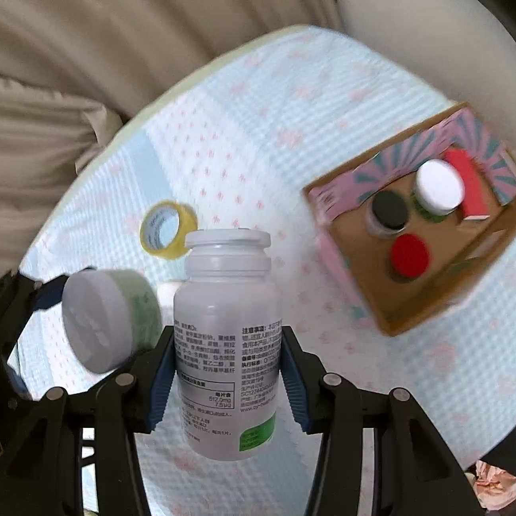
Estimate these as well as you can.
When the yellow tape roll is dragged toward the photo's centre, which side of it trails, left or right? left
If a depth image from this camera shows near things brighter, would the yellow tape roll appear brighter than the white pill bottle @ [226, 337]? no
